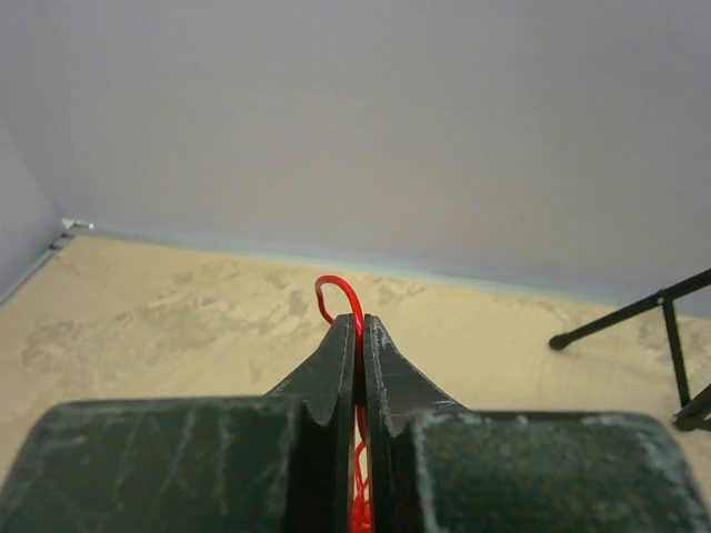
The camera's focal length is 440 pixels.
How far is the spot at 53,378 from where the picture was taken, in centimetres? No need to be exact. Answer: 52 cm.
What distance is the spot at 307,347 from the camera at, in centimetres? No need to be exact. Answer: 55 cm.
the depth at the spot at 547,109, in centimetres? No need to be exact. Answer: 48 cm.
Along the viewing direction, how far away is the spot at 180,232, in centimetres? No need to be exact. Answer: 70 cm.
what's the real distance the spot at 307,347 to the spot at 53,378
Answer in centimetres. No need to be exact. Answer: 30 cm.
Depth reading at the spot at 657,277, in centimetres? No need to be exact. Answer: 59 cm.
